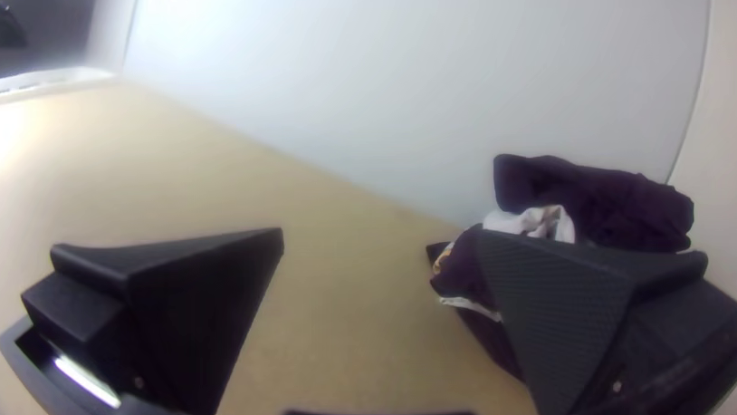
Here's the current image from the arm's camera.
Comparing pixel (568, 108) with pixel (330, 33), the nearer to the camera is pixel (568, 108).
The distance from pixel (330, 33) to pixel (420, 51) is 210 millimetres.
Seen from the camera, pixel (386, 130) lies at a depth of 655 millimetres.
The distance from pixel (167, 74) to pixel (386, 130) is 779 millimetres.
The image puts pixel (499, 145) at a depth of 595 millimetres.
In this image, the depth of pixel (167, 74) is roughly 815 millimetres.
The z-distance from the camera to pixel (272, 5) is 621 millimetres.
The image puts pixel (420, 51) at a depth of 568 millimetres.
